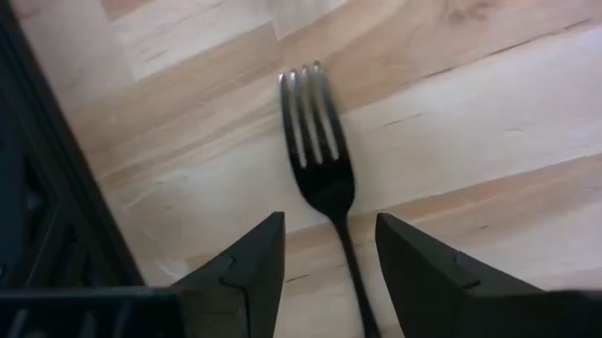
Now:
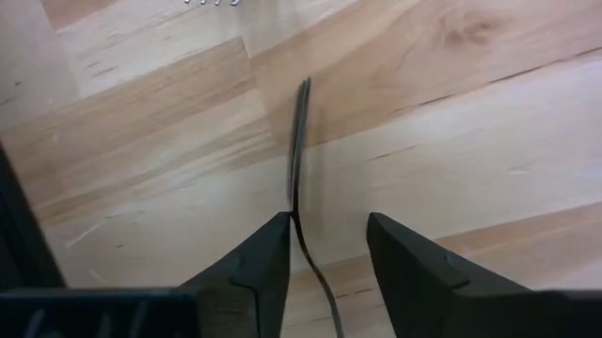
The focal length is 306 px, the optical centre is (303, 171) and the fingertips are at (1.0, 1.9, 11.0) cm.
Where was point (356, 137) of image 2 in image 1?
[370, 107]
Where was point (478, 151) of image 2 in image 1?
[475, 115]
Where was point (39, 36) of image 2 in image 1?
[96, 29]
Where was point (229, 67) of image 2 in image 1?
[262, 48]
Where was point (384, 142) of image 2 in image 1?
[393, 110]
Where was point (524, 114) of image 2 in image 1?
[517, 80]
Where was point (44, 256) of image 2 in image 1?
[107, 217]
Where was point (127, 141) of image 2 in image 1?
[174, 116]
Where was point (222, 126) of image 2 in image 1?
[256, 100]
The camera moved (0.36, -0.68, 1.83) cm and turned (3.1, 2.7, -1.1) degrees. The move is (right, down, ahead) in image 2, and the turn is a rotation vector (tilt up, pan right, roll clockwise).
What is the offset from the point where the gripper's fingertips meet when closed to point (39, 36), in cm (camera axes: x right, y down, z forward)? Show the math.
Match in image 1: (96, 29)
Lens distortion: small
Without the rotation = (96, 29) rotated by (-3.1, -2.7, 1.1) degrees = (82, 40)
Shift in x = 82 - 39 = 43 px
Pixels from centre = 82 - 303 = -221 px
Depth = (focal length · move right - pixels from centre · move ahead) / shift = (306 · 0.36 - (-221) · 1.83) / 43 = (110.16 - (-404.43)) / 43 = 514.59 / 43 = 12.0 cm
Right of the camera ≈ -10.5 cm
Down from the camera ≈ -5.4 cm
Offset = (right, down, depth) - fingertips = (-10.5, -5.4, 12.0) - (1.0, 1.9, 11.0) = (-11.5, -7.3, 1.0) cm
Between the fingers? no
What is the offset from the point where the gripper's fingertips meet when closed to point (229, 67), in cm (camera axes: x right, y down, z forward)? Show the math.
Match in image 1: (262, 48)
Lens distortion: small
Without the rotation = (262, 48) rotated by (-3.1, -2.7, 1.1) degrees = (250, 65)
Shift in x = 250 - 229 = 21 px
Pixels from centre = 250 - 303 = -53 px
Depth = (focal length · move right - pixels from centre · move ahead) / shift = (306 · 0.36 - (-53) · 1.83) / 21 = (110.16 - (-96.99)) / 21 = 207.15 / 21 = 9.9 cm
Right of the camera = (x - centre x) · depth / focal length = (229 - 303) · 9.9 / 306 = -2.4 cm
Down from the camera = (y - centre y) · depth / focal length = (67 - 171) · 9.9 / 306 = -3.4 cm
Offset = (right, down, depth) - fingertips = (-2.4, -3.4, 9.9) - (1.0, 1.9, 11.0) = (-3.4, -5.3, -1.1) cm
Between the fingers? no
